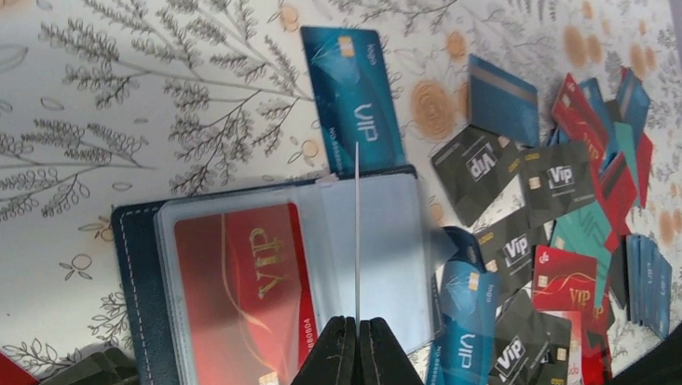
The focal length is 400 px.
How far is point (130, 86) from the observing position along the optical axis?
0.162m

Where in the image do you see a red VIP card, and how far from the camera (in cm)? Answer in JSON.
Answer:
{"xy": [243, 292], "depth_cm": 16.7}

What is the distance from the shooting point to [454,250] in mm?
252

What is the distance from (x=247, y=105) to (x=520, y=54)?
0.239 meters

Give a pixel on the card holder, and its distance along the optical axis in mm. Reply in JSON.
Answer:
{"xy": [138, 278], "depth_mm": 154}

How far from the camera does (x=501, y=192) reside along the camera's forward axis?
28.8cm

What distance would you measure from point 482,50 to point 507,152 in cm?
7.7

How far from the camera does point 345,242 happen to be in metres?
0.197

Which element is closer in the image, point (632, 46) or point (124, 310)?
point (124, 310)

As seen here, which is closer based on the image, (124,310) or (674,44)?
(124,310)

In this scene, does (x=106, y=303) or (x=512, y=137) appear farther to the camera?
(x=512, y=137)

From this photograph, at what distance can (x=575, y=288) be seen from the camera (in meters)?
0.325

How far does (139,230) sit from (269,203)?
5.2 cm

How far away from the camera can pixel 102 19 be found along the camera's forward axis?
15.9 cm

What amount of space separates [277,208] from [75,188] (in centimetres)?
7.6

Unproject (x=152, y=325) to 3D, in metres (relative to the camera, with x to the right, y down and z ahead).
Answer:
(-0.072, 0.051, 0.154)

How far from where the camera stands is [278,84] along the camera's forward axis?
19.8 centimetres

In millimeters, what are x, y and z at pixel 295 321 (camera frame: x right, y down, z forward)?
(-20, 57, 178)

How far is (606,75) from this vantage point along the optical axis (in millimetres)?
403
